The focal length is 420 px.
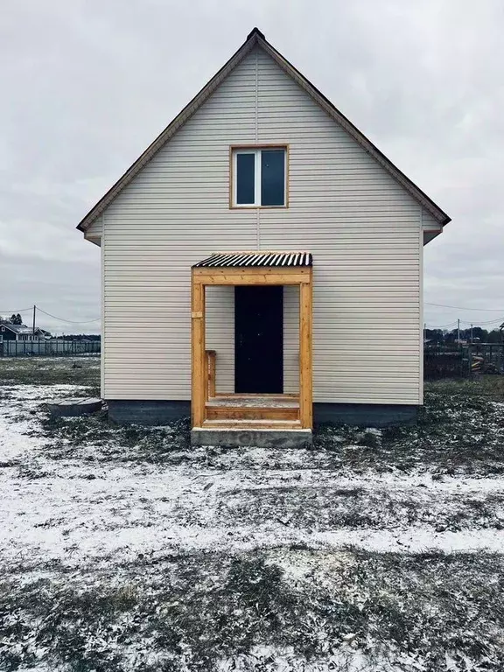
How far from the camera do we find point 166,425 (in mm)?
8594

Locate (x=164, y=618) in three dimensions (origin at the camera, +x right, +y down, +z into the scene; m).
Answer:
(-0.59, 1.89, 2.84)

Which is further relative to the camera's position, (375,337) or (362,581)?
(375,337)

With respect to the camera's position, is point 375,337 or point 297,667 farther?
point 375,337

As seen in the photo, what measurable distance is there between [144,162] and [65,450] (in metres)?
5.71

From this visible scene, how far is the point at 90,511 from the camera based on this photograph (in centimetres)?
454

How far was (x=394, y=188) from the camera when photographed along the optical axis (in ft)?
27.3

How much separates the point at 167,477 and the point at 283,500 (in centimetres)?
169

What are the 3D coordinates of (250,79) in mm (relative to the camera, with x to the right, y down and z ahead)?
(-26, -5180, 8555)

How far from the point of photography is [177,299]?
8.73 metres

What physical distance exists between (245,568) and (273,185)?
7.27m

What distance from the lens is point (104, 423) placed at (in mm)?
8883

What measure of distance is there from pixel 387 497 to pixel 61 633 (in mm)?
3530

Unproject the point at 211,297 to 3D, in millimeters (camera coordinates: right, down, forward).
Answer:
(-839, -803, 8742)

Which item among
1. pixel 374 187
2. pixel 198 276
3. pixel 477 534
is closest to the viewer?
pixel 477 534

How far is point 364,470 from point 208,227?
5.54 m

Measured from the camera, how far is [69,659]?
2494 mm

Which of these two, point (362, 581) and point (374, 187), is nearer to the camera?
point (362, 581)

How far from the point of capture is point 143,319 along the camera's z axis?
8.78m

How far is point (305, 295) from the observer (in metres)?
7.04

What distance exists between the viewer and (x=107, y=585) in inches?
126

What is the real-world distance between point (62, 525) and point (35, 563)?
68 centimetres

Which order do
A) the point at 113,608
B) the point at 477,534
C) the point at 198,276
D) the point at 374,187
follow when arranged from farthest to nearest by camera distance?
the point at 374,187, the point at 198,276, the point at 477,534, the point at 113,608
